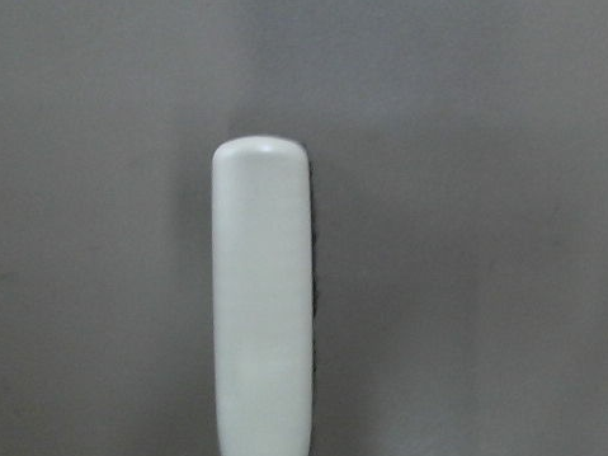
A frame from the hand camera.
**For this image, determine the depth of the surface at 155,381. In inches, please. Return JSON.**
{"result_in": 11.7}

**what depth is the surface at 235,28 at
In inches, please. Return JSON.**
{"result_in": 11.4}

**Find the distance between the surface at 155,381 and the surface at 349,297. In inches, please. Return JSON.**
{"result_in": 4.2}

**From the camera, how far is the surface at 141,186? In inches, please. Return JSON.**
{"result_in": 11.6}

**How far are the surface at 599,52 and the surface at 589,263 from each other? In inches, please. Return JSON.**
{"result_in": 3.9}

